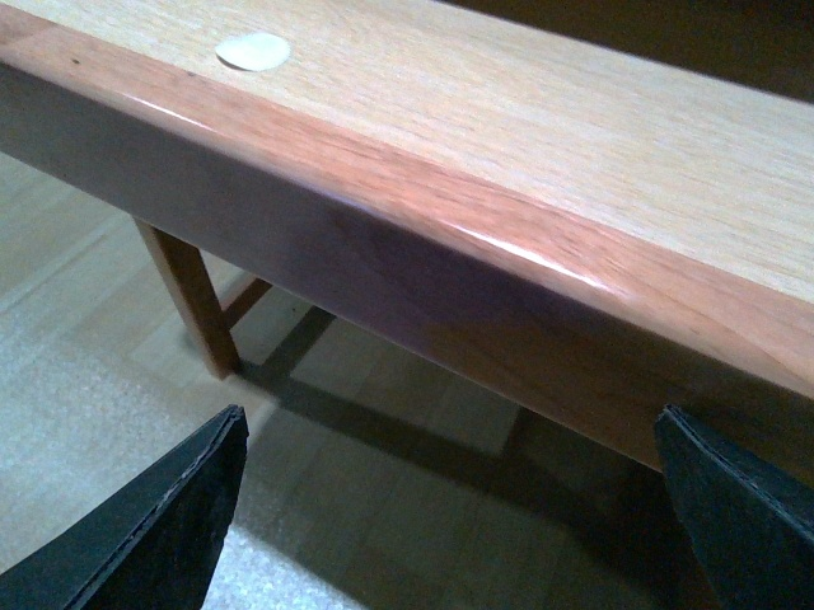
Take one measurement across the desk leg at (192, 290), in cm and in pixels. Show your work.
Actual size ≈ 5.5 cm
Edges: (173, 301), (210, 282)
Size in pixels = √((210 − 173)² + (301 − 282)²) = 42 px
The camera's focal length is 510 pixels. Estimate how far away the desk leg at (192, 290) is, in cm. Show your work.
Distance = focal length × actual size / size in pixels = 510 × 5.5 / 42 = 66.8 cm
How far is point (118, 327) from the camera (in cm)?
92.8
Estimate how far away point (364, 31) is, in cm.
19.2
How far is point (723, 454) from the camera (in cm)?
8.3
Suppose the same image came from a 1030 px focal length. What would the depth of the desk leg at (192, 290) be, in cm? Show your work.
Distance = focal length × actual size / size in pixels = 1030 × 5.5 / 42 = 134.9 cm
